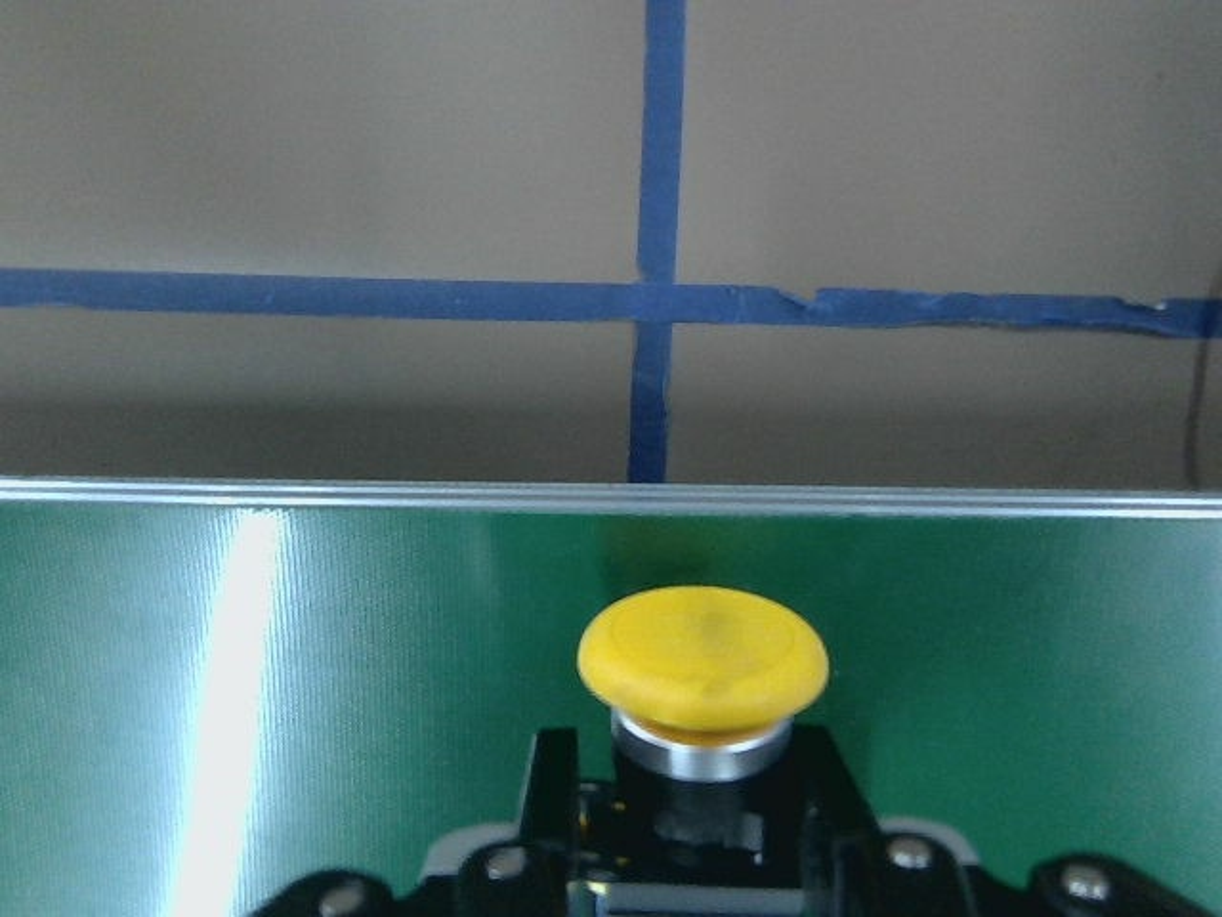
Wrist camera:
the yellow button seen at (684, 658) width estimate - 41 millimeters
